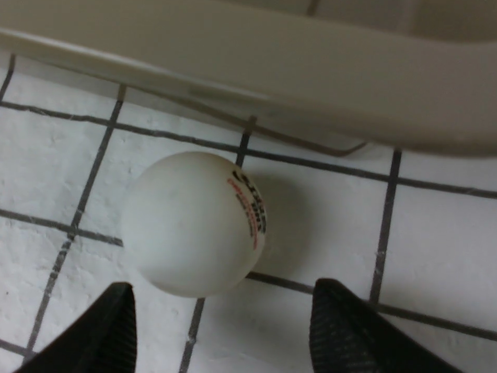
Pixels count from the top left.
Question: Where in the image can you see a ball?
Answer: (193,224)

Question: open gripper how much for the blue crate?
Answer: This image doesn't seem to have a blue crate in it.

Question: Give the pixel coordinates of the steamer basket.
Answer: I can't spot any steamer basket.

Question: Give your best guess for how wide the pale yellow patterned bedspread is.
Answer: I don't see a pale yellow patterned bedspread.

